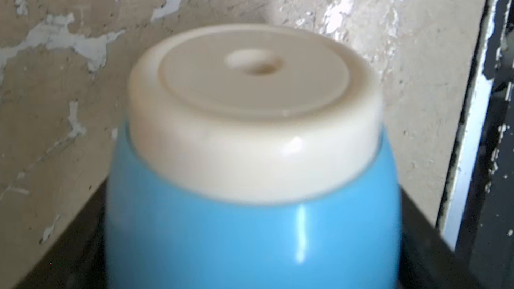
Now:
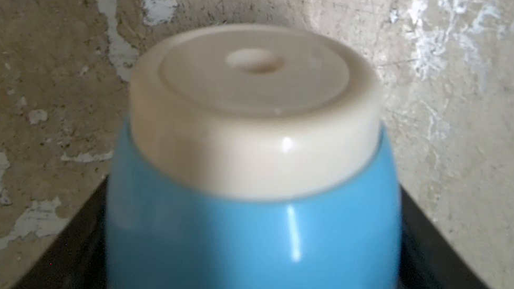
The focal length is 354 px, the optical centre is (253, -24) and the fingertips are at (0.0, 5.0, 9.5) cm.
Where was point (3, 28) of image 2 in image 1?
out of view
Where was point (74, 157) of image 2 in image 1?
out of view
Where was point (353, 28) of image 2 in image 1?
out of view
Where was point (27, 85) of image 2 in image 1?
out of view
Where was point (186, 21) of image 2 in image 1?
out of view
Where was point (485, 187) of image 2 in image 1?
[431, 47]
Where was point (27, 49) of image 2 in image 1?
out of view
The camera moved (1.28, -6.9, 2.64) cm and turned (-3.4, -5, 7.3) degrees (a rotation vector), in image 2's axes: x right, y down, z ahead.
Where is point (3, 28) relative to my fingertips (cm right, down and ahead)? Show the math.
Match in image 1: out of view, so can't triangulate
Estimated depth ~ 13.6 cm
Right of the camera = (x - centre x) * depth / focal length = (3 - 253) * 13.6 / 354 = -9.6 cm
Down from the camera = (y - centre y) * depth / focal length = (28 - (-24)) * 13.6 / 354 = 2.0 cm
From the fingertips = (right, down, depth) - fingertips = (-9.6, 2.0, 13.6) - (0.0, 5.0, 9.5) = (-9.6, -3.0, 4.1) cm
Between the fingers? no
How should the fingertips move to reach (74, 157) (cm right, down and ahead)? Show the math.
Match in image 1: out of view, so can't triangulate
Estimated depth ~ 14.2 cm
Right of the camera ~ -7.2 cm
Down from the camera ~ 6.8 cm
From the fingertips = (right, down, depth) - fingertips = (-7.2, 6.8, 14.2) - (0.0, 5.0, 9.5) = (-7.2, 1.8, 4.7) cm
Between the fingers? no
